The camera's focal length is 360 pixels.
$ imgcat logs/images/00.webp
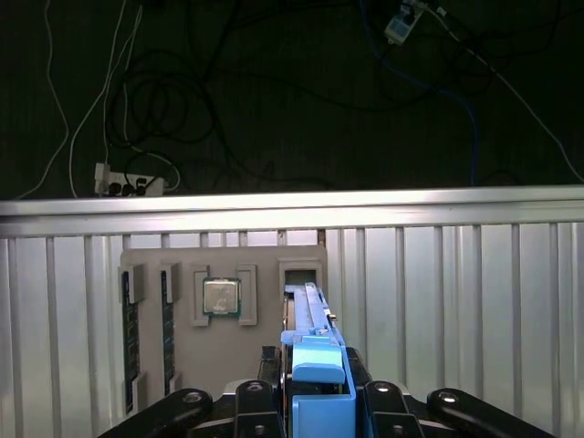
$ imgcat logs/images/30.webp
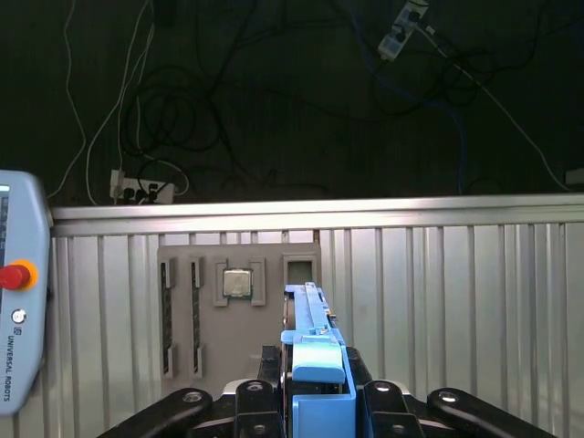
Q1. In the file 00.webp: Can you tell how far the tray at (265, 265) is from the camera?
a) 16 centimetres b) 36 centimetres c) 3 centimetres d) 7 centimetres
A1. b

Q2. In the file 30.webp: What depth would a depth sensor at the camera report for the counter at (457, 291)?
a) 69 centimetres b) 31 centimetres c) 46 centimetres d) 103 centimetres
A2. c

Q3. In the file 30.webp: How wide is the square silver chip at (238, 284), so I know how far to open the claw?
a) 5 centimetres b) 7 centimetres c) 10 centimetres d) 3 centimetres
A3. d

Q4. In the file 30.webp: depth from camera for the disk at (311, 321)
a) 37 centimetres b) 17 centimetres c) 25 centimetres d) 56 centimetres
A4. b

